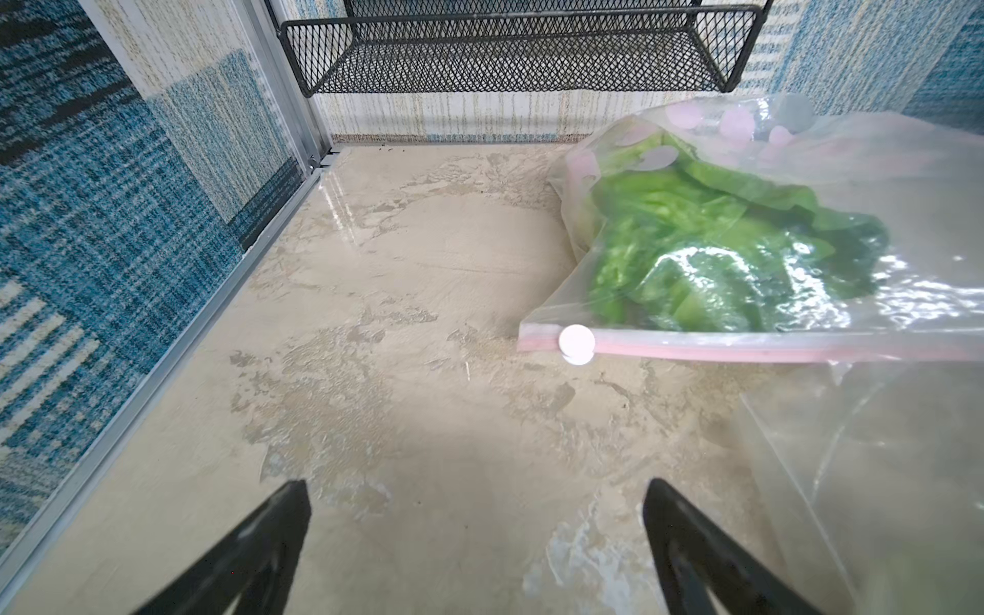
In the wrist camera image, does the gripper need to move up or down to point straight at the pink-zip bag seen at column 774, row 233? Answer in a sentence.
The gripper should go up.

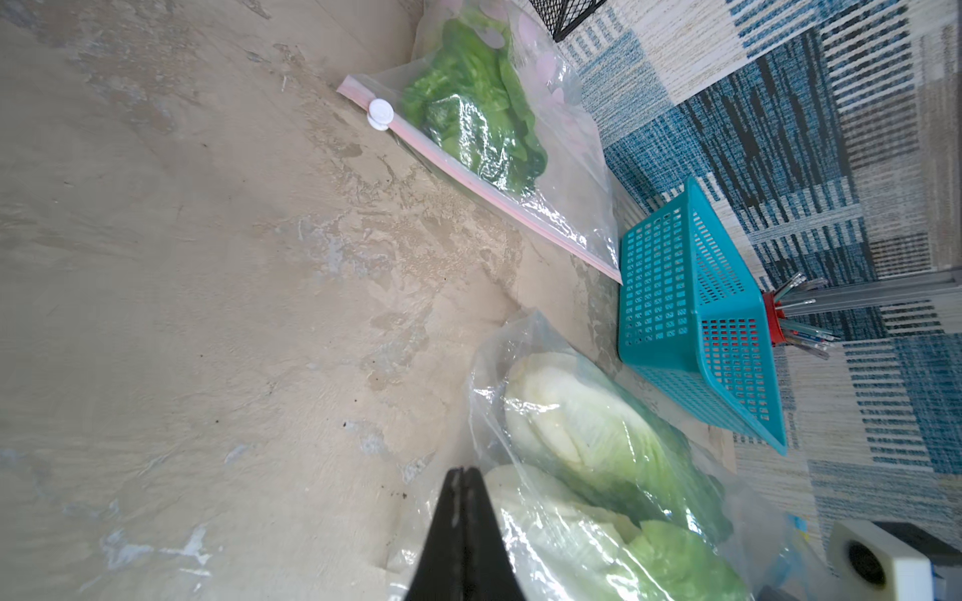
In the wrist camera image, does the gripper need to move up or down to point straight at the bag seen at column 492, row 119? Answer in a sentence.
The gripper should go up.

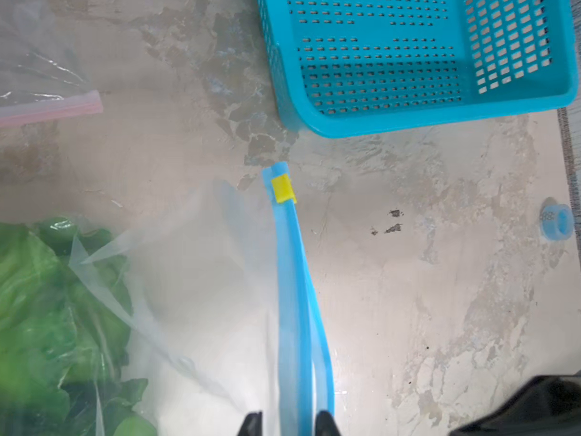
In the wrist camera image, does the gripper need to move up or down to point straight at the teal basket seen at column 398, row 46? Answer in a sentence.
The gripper should go up.

